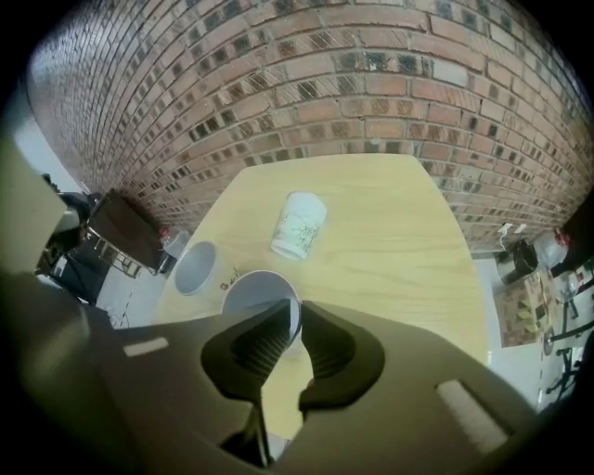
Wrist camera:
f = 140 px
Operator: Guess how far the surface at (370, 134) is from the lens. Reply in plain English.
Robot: Looks like 32.8 cm.
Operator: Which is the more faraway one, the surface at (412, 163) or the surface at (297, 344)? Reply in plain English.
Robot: I'd go with the surface at (412, 163).
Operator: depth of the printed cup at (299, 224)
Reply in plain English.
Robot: It's about 18.8 cm away.
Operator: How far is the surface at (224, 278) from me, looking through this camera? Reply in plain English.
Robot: I'd estimate 15.9 cm.
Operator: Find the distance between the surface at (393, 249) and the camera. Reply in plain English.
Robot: Depth: 19.1 cm.
